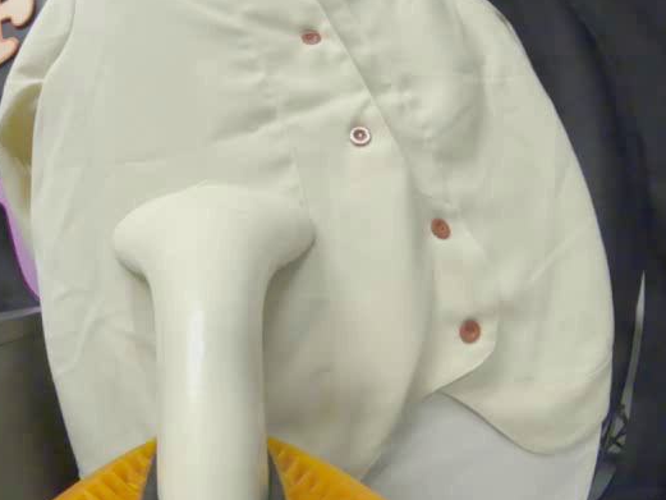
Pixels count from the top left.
* **depth at point (x=432, y=28):** 309 mm.
* **Euclidean distance point (x=242, y=137) to point (x=138, y=170):** 70 mm.
* **estimated depth of point (x=283, y=457):** 123 mm.
* **distance from camera to point (x=150, y=322):** 218 mm.
* **depth gap point (x=242, y=137) vs point (x=237, y=448):** 146 mm.
* **point (x=543, y=409) z distance from camera:** 252 mm.
* **point (x=138, y=170) depth:** 235 mm.
* **point (x=432, y=28) distance from point (x=150, y=322):** 344 mm.
